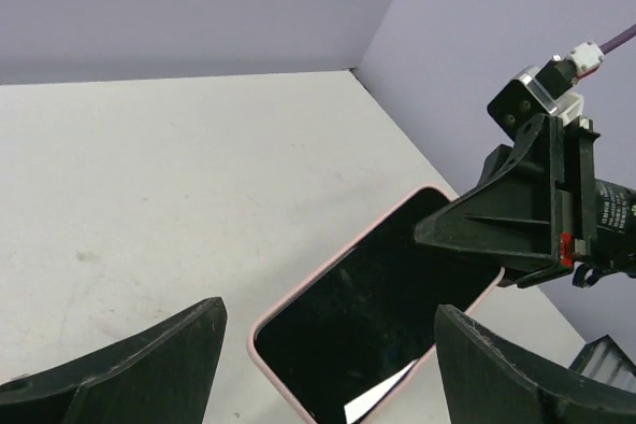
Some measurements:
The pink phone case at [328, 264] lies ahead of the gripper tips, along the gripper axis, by 6.5 cm.
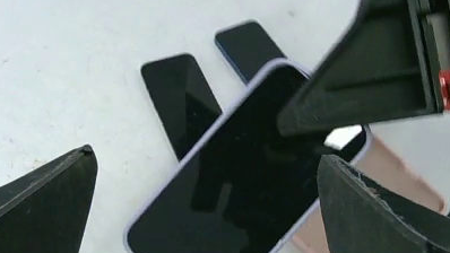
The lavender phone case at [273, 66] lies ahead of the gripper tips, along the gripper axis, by 10.3 cm.
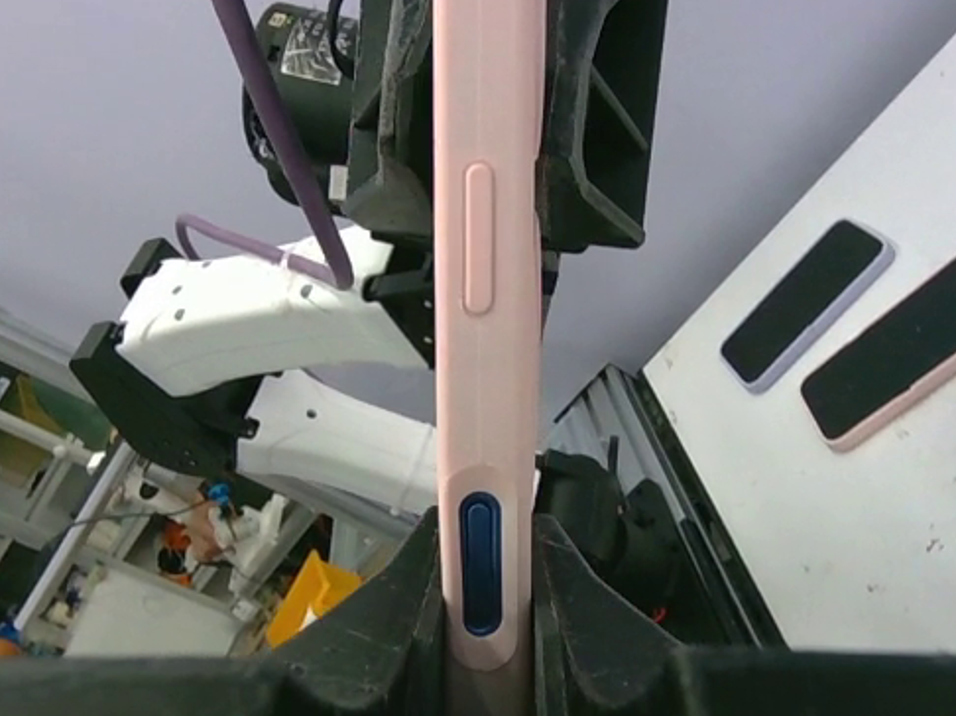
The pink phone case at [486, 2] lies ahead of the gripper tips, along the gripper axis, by 1.4 cm.
